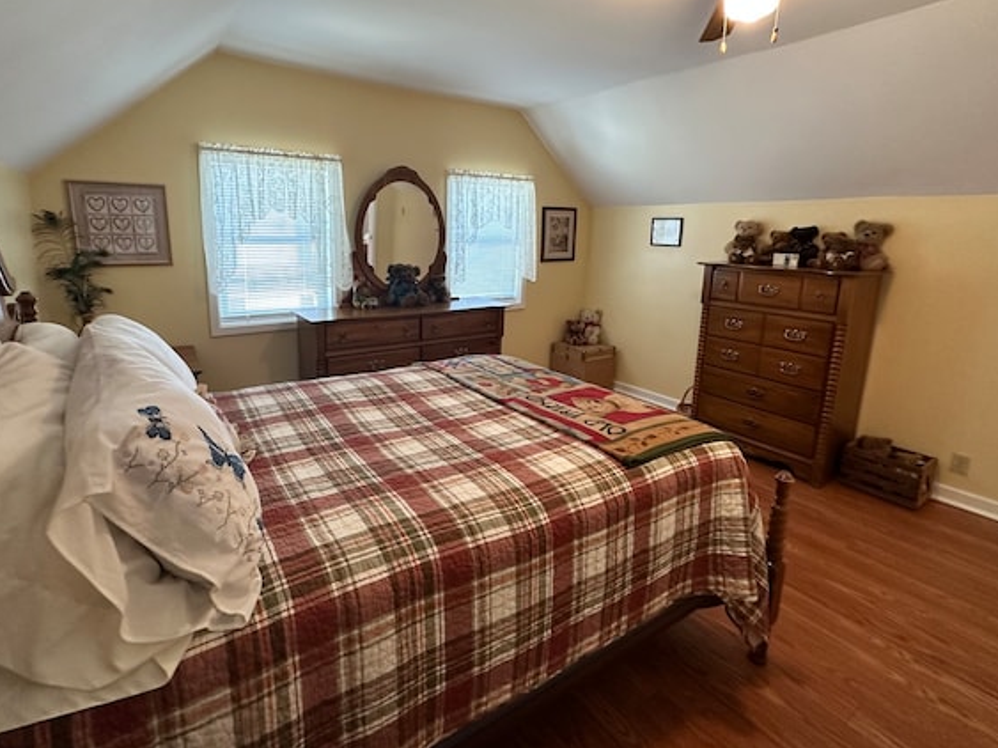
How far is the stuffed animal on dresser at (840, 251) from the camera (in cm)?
305.7
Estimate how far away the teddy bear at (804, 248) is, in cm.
322.5
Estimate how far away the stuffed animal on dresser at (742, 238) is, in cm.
353.5
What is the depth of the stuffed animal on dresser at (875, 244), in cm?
300.6
